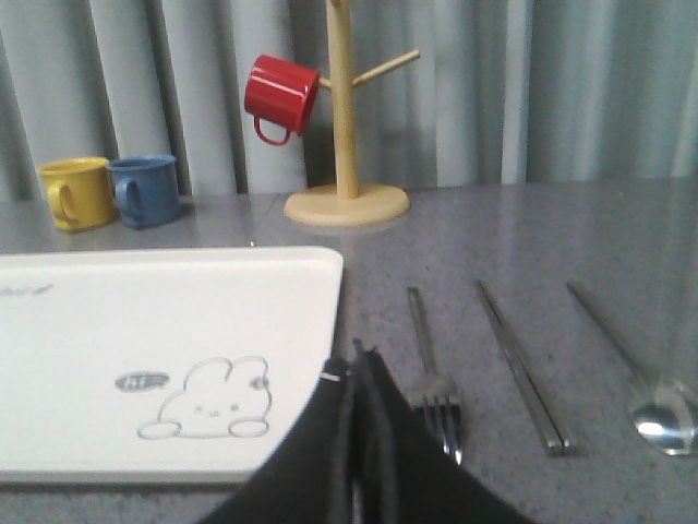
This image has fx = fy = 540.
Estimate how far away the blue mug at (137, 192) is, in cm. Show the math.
Real size ~ 6.7 cm
Endpoints: (116, 195), (176, 187)
Apparent size = sqrt((176 - 116)**2 + (195 - 187)**2) = 61 px
Depth = focal length * real size / apparent size = 540 * 6.7 / 61 = 59.3 cm
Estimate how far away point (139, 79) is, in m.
0.688
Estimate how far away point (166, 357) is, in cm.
34.1
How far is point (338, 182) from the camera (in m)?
0.637
